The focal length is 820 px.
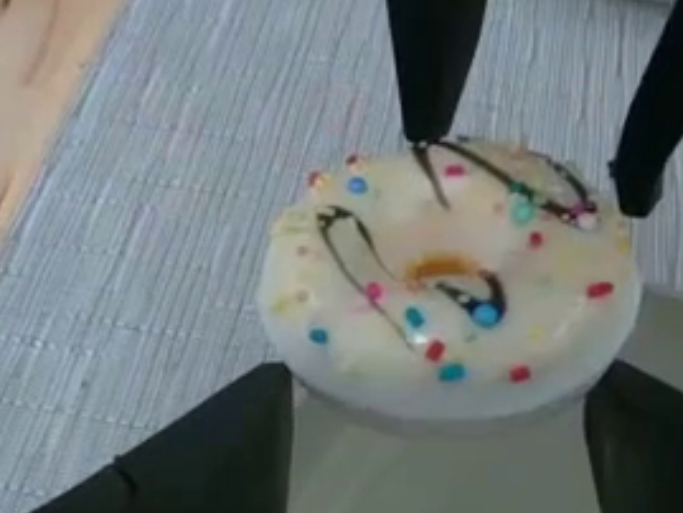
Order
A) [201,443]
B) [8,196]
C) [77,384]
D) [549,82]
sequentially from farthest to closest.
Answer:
[549,82], [8,196], [77,384], [201,443]

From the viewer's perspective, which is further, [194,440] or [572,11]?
[572,11]

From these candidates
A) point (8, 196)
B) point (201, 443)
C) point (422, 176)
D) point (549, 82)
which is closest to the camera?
point (201, 443)

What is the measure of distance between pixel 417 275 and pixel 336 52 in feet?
0.785

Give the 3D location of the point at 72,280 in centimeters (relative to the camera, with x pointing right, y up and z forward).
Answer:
(-8.7, -0.8, 27.1)

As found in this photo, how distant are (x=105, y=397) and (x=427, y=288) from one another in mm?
177

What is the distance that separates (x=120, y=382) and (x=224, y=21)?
156mm

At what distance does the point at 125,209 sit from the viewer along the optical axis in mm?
285

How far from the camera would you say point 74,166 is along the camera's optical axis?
0.295 metres

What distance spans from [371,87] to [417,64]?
19.9cm

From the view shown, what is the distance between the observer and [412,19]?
0.114m

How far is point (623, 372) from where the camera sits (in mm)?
100

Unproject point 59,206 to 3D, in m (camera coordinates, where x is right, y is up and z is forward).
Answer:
(-0.097, 0.017, 0.287)

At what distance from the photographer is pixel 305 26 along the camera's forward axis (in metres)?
0.331

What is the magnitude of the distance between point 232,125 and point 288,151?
0.024 metres

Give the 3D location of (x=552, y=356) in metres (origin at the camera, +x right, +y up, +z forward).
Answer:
(0.024, -0.011, 0.092)

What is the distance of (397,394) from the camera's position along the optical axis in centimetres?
9.3

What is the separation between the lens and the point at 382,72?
0.317 metres

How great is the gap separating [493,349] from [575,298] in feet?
0.038

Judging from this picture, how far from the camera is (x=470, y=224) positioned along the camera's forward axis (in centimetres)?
10.3

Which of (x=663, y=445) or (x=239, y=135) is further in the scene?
(x=239, y=135)

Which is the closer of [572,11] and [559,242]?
[559,242]

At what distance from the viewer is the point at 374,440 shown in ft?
0.757
